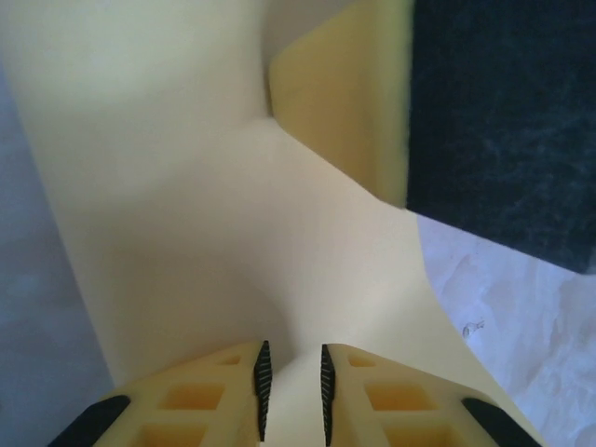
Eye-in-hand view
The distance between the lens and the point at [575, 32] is 0.044 metres.
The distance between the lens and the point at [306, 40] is 0.066 metres.
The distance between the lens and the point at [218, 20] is 0.079 metres.
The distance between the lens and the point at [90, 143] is 0.069 metres.
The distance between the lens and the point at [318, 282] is 0.101 metres.
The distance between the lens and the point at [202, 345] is 0.086 metres.
